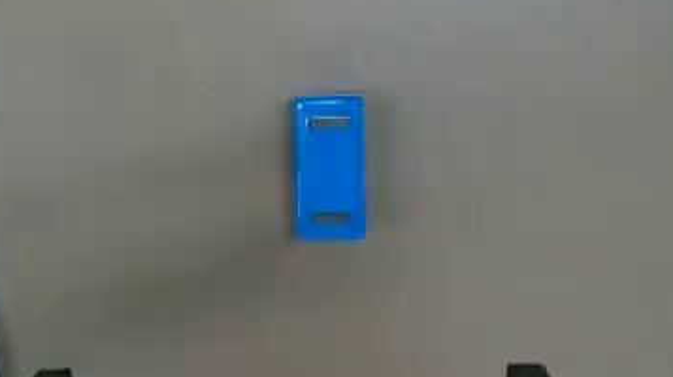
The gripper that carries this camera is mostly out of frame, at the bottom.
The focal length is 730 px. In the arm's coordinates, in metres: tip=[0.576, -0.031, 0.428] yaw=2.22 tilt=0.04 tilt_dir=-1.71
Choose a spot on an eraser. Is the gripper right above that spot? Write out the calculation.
Eraser: at (330, 164)
Where the gripper would land: (342, 142)
Gap right in the picture ≈ -0.009 m
Gap up in the picture ≈ -0.017 m
Picture right, in the arm's axes = (cos(yaw), sin(yaw)) = (cos(2.22), sin(2.22)) = (-0.605, 0.797)
Picture up, in the arm's axes = (-sin(yaw), cos(yaw)) = (-0.797, -0.605)
Move = gap right × picture right + gap up × picture up = -0.009 × (-0.605, 0.797) + (-0.017) × (-0.797, -0.605) = (0.019, 0.003) m
Goal = tip + move = (0.576, -0.031) + (0.019, 0.003) = (0.595, -0.028) m
Distance to move = √(0.019² + 0.003²) = 0.019 m
Lined up (within 0.02 m)? 0.019 < 0.02, so yes
